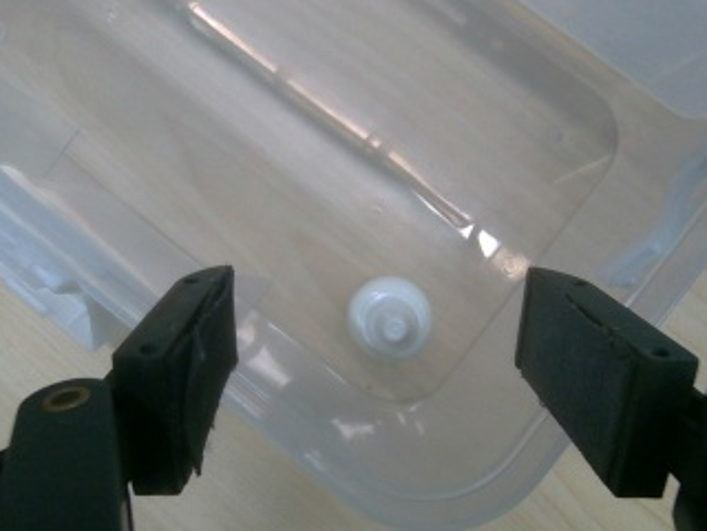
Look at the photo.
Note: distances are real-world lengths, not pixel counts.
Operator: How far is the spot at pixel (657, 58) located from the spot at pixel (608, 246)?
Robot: Approximately 9.2 cm.
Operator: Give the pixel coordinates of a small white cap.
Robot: (392, 319)
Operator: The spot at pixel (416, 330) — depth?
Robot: 22.6 cm or so.
